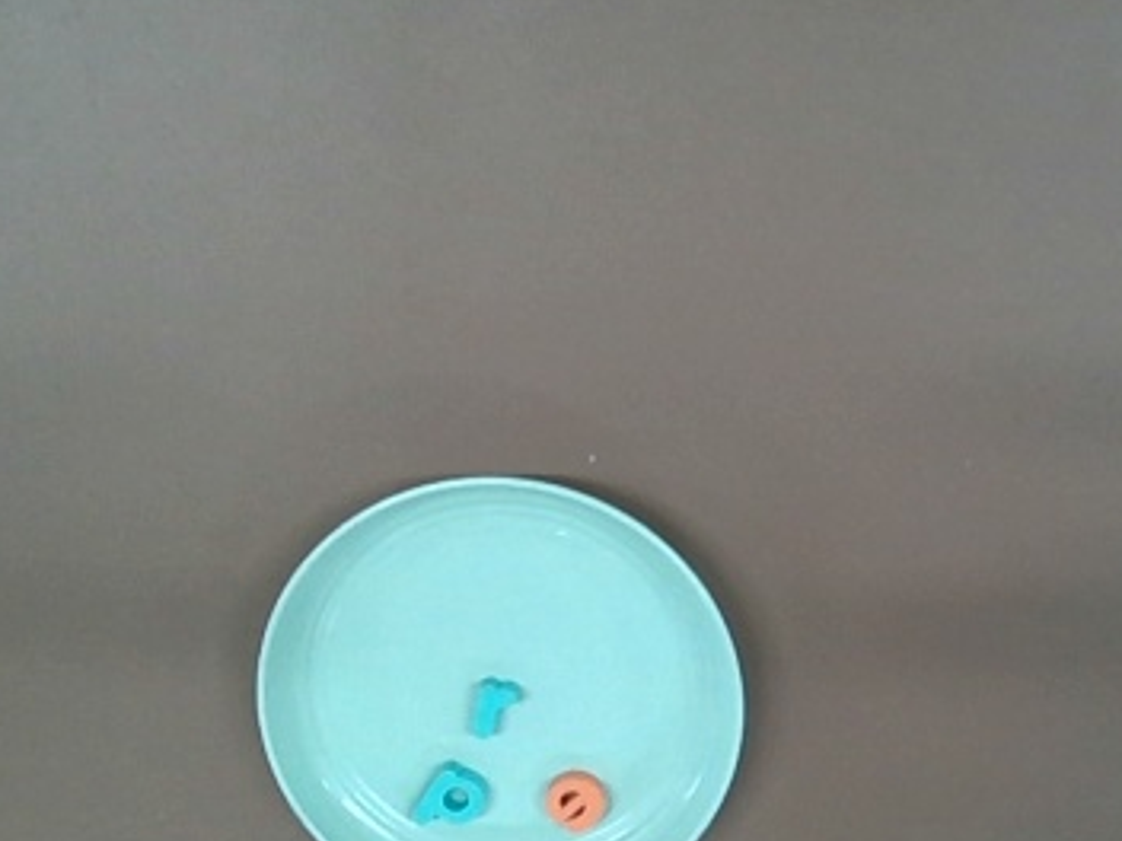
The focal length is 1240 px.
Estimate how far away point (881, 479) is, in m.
0.491
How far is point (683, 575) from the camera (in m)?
0.477
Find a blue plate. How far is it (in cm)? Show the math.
Location: (495, 632)
Edge pixels: (259, 700), (741, 700)
Apparent span = 741 − 259 = 482 px
Real span ≈ 19.6 cm
Distance = focal length × real span / apparent span = 1240 × 19.6 / 482 = 50.4 cm
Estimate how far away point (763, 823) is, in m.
0.535
